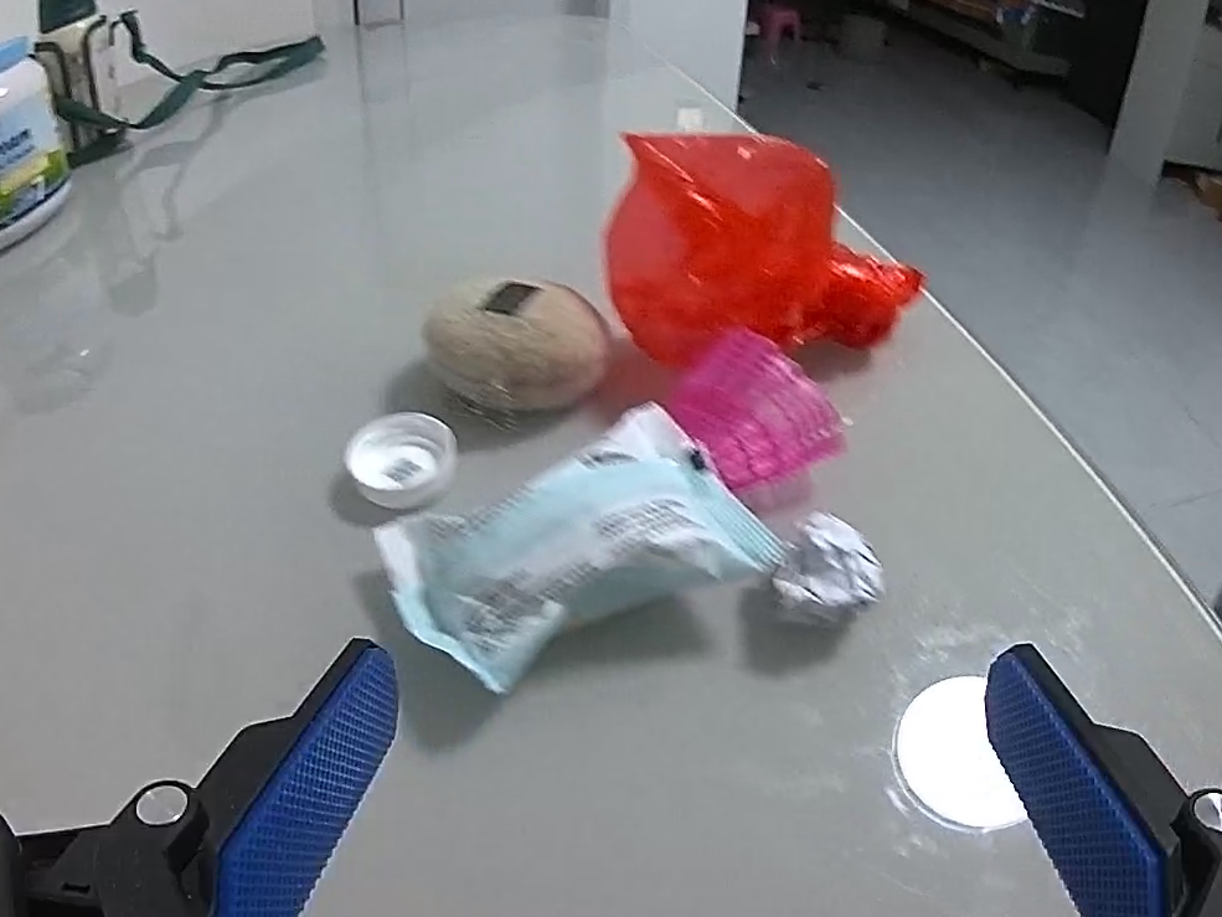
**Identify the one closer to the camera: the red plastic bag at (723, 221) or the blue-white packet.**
the blue-white packet

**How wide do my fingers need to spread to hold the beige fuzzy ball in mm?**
72mm

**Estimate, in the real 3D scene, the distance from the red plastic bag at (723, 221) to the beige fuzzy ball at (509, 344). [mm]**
93mm

